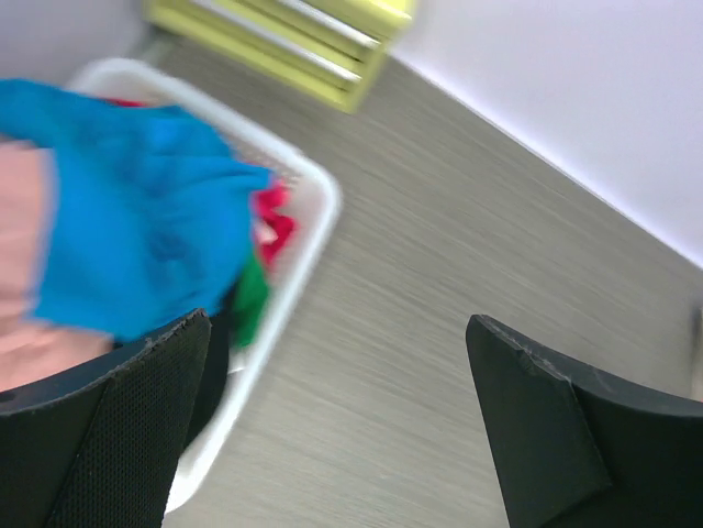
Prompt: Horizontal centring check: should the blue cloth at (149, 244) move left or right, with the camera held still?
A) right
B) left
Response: A

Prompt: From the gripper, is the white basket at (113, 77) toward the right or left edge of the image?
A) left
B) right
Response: A

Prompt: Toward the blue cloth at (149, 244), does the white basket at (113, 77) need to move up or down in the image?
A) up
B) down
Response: B

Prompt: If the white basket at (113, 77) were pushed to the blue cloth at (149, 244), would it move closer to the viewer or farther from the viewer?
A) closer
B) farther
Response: A

